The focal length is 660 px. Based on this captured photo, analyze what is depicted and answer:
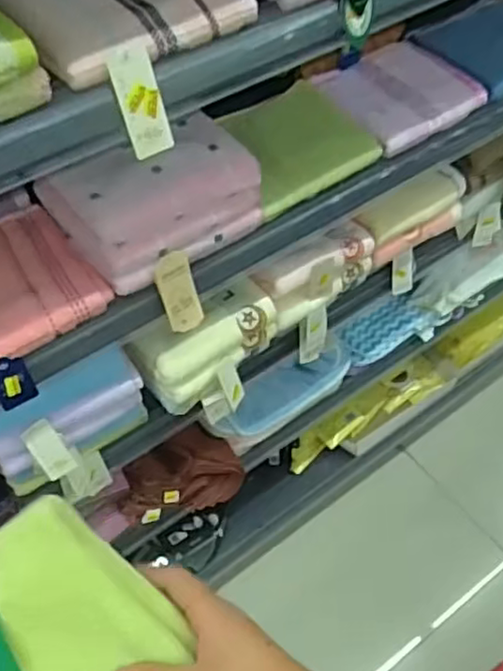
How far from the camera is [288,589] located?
5.487 ft

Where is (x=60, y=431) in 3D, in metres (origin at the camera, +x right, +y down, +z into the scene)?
(-0.226, 0.114, 0.775)

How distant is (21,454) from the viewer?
2.500ft

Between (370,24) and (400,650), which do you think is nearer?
(370,24)

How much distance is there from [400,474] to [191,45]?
1.39 m

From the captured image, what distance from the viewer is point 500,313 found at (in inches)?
66.26

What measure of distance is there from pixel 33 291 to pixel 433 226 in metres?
0.63

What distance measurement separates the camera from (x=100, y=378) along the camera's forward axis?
77.1 cm

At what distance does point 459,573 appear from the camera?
5.597 ft

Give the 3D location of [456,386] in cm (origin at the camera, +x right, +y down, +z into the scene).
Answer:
(52.9, 13.3, 169.4)

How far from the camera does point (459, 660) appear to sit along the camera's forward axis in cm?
165.7

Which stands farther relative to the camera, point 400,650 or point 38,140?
point 400,650

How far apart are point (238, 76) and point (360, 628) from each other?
59.13 inches

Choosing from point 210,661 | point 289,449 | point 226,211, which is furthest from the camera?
point 289,449

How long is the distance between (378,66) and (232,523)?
3.128 ft

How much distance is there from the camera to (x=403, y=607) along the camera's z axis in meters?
1.69

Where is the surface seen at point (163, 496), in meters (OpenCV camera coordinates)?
(-0.145, 0.265, 1.072)

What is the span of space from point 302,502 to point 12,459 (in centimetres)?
89.7

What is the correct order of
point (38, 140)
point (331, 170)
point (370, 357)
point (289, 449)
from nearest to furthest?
point (38, 140) → point (331, 170) → point (370, 357) → point (289, 449)

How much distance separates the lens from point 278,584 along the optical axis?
1.67 meters

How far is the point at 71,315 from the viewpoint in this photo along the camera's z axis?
67.8 cm

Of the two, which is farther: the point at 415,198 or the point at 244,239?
the point at 415,198

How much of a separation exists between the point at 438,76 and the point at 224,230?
0.41 metres
